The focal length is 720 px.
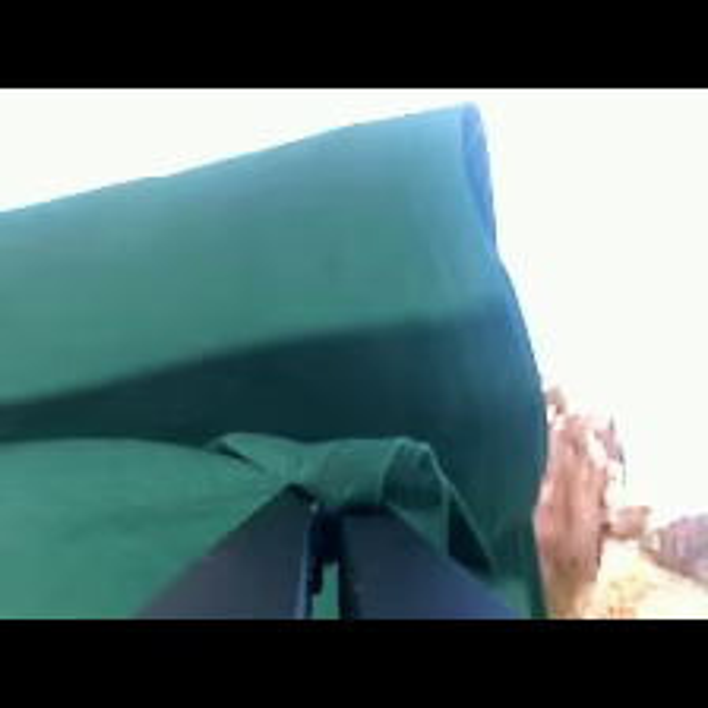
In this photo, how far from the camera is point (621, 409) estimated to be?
25.9 cm

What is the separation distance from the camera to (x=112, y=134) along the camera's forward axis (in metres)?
0.327

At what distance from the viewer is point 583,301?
10.20 inches

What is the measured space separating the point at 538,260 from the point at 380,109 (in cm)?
8.2

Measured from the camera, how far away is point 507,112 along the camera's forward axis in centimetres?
25.5

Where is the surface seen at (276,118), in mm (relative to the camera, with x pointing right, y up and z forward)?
(-13, 111, 292)

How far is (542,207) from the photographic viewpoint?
25.9cm

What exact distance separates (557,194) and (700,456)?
0.340 feet

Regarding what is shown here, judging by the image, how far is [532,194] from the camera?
25.9 centimetres

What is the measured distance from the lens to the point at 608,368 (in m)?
0.259

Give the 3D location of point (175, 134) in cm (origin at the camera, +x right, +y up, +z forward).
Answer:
(-5.7, 11.2, 31.4)

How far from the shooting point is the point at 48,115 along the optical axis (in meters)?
0.339

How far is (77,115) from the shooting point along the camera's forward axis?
0.333m

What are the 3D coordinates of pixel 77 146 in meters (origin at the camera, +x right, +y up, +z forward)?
(-0.107, 0.114, 0.337)
